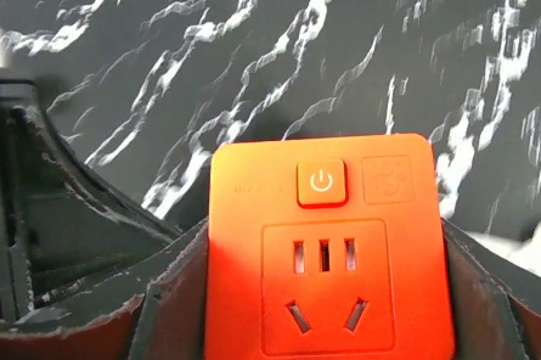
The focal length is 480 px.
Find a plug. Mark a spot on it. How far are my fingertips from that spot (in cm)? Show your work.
Where the fingertips would meet: at (327, 227), depth ≈ 14.9 cm
Plug: at (326, 269), depth ≈ 11.8 cm
Ahead = object depth - fingertip depth = 11.8 - 14.9 = -3.1 cm
Right of the fingertips ≈ 0.0 cm
Down from the fingertips ≈ 0.6 cm
Straight-line distance = √(ahead² + right² + down²) = √((-3.1)² + 0.0² + 0.6²) = 3.2 cm
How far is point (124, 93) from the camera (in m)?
0.325
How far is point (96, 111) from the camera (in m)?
0.322
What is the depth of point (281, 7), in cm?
33.2
